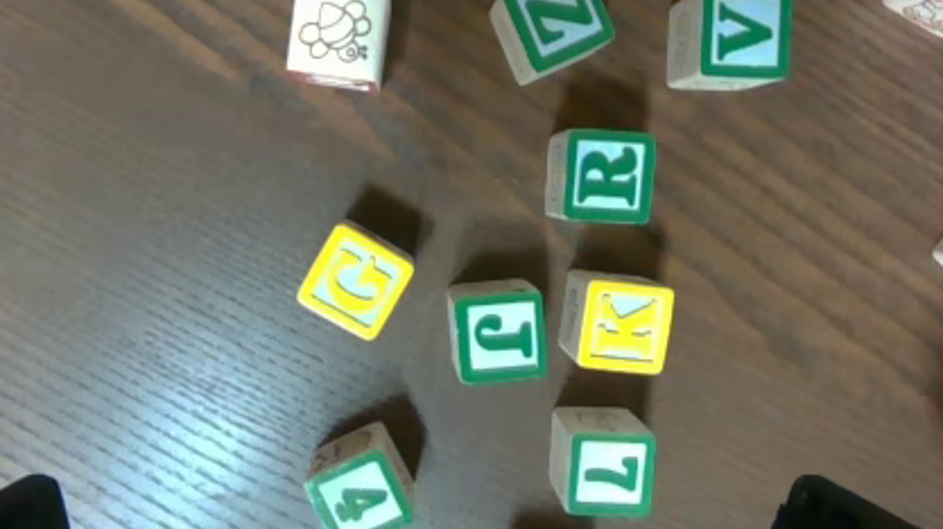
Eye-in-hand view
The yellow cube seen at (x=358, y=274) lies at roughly 24.5 cm from the camera.
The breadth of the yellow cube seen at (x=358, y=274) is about 2.9 cm.
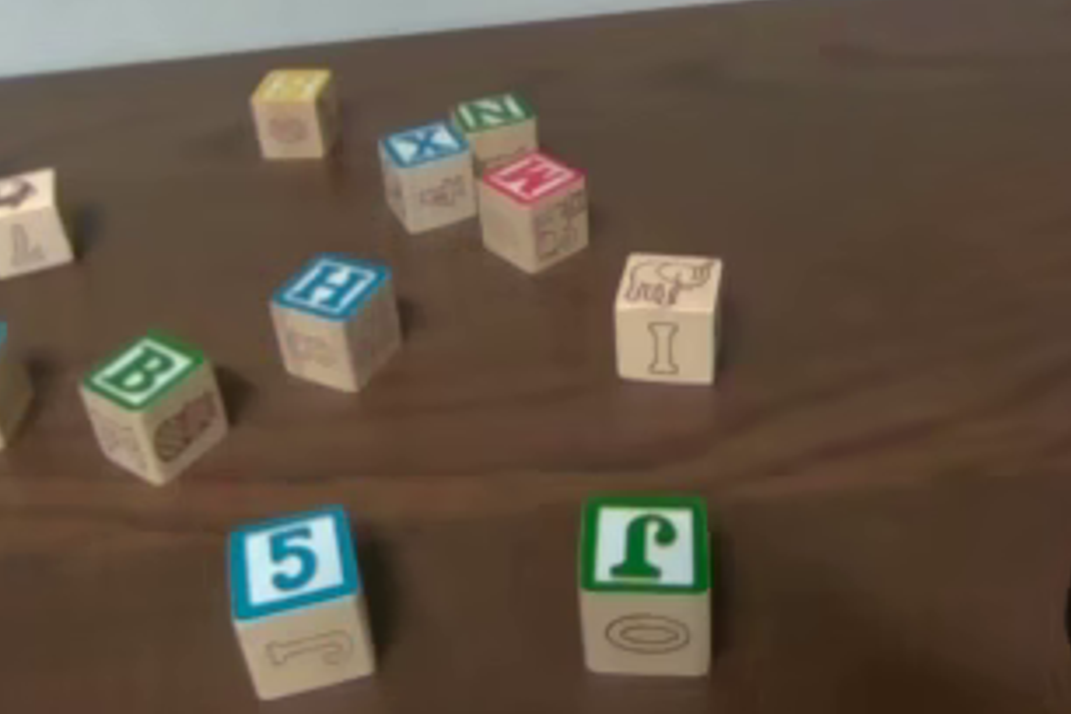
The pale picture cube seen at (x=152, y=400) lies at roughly 33.3 cm from the camera.
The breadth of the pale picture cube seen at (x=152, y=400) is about 4.2 cm.
